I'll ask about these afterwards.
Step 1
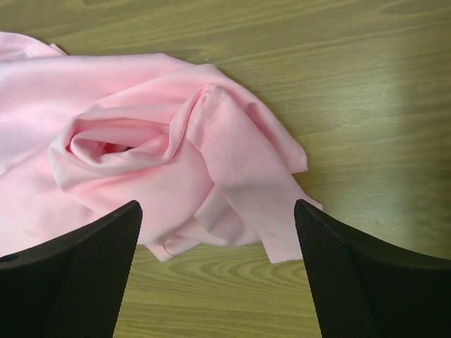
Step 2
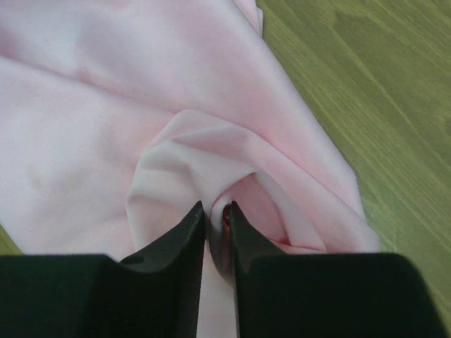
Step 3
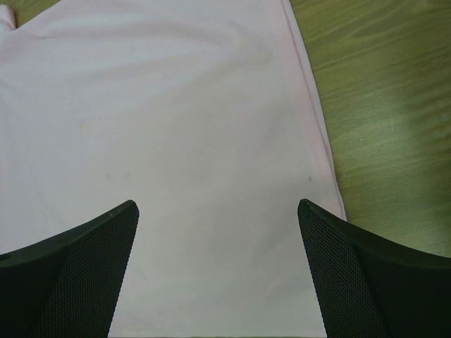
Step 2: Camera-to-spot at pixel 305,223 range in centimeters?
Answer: The spot at pixel 305,223 lies at roughly 17.0 cm from the camera.
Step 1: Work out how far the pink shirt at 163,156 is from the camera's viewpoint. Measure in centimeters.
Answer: The estimated depth of the pink shirt at 163,156 from the camera is 21.0 cm.
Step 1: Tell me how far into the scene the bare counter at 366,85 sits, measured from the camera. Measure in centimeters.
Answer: The z-distance from the camera to the bare counter at 366,85 is 21.4 cm.
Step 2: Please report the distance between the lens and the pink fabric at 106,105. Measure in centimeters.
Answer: In camera coordinates, the pink fabric at 106,105 has a depth of 17.1 cm.
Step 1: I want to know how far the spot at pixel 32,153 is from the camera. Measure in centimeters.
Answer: Seen from the camera, the spot at pixel 32,153 lies at a depth of 27.1 cm.
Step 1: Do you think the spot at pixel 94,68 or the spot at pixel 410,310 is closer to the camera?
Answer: Looking at the spot at pixel 94,68 and the spot at pixel 410,310, the camera sits closer to the spot at pixel 410,310.
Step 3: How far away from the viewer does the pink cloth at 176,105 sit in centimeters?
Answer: The estimated depth of the pink cloth at 176,105 from the camera is 30.9 cm.
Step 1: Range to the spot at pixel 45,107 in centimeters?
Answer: The z-distance from the camera to the spot at pixel 45,107 is 29.4 cm.
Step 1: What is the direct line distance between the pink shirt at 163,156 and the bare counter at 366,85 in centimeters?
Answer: The bare counter at 366,85 lies at a distance from the pink shirt at 163,156 of about 16.7 cm.
